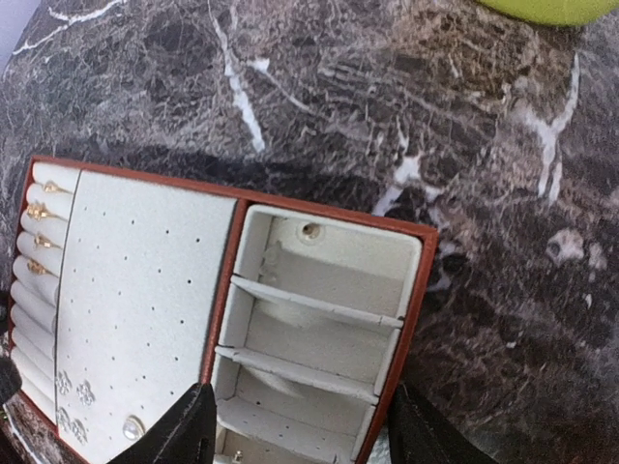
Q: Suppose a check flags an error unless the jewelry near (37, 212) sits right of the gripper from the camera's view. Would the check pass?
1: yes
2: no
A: 2
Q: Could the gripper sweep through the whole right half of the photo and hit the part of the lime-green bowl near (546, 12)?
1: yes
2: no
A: 1
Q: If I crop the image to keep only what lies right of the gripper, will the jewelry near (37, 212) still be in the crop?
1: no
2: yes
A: 1
